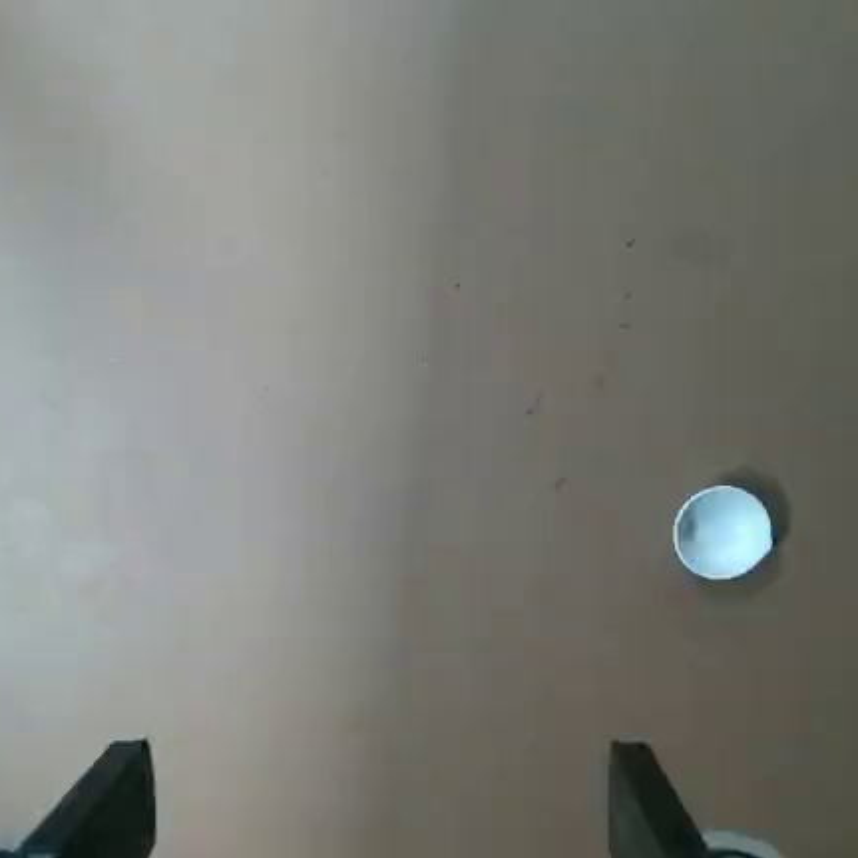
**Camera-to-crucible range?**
0.545m

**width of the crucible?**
0.069m

